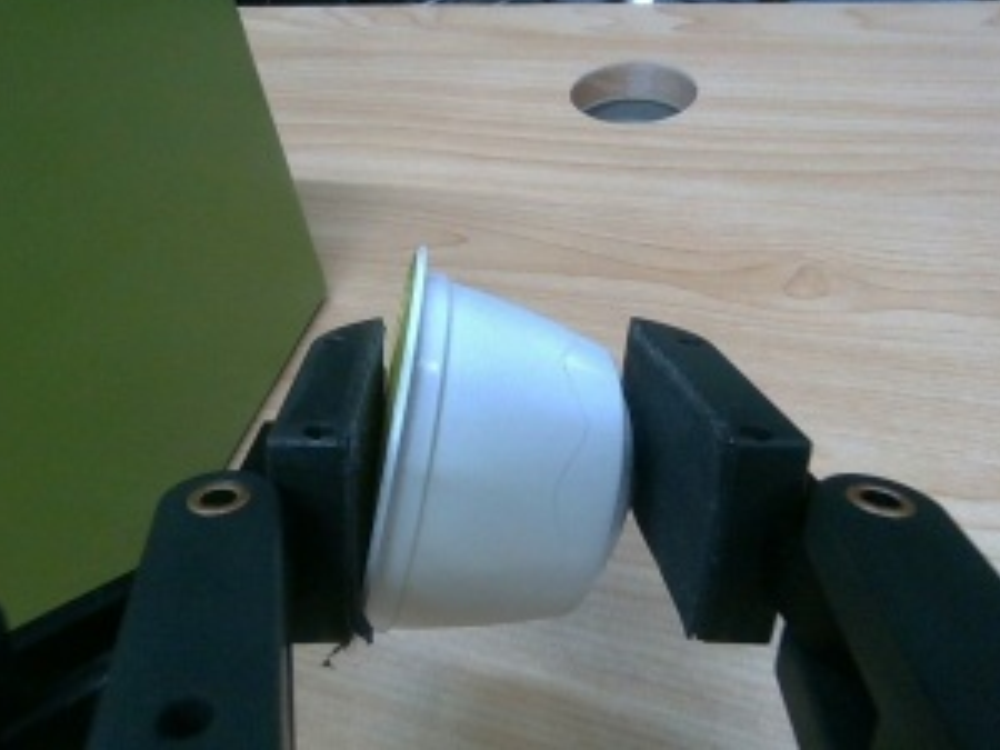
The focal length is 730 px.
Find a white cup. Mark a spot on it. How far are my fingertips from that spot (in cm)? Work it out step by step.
Where the fingertips would meet: at (489, 391), depth ≈ 11.2 cm
White cup: at (485, 458), depth ≈ 7.9 cm
Forward = object depth - fingertip depth = 7.9 - 11.2 = -3.3 cm
Right of the fingertips ≈ -0.3 cm
Down from the fingertips ≈ 0.5 cm
Straight-line distance = √(forward² + right² + down²) = √((-3.3)² + (-0.3)² + 0.5²) = 3.4 cm
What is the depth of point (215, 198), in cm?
17.1
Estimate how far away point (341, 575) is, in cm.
7.5
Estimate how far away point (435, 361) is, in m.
0.08
